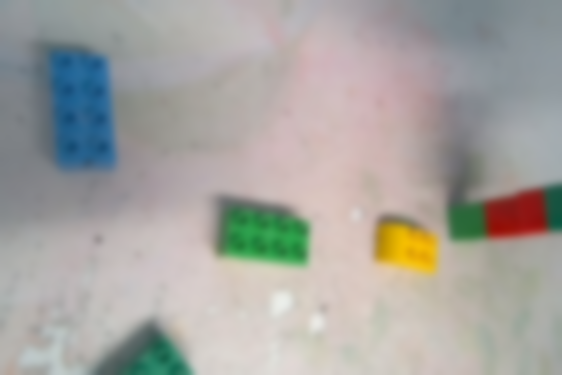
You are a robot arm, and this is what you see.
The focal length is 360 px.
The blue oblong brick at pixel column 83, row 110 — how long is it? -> 0.066 m
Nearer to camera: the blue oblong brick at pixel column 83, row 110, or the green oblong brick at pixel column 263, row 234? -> the blue oblong brick
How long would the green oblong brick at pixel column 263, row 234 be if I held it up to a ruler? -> 0.065 m
